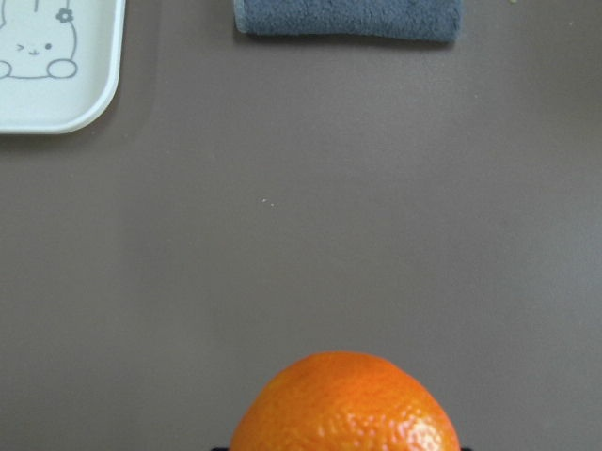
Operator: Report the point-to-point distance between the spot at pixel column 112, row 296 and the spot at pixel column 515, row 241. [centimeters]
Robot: approx. 22 cm
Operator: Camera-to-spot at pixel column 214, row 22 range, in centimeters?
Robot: approx. 25 cm
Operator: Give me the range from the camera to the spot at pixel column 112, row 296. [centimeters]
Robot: approx. 24 cm
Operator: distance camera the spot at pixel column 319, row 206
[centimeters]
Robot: approx. 23 cm
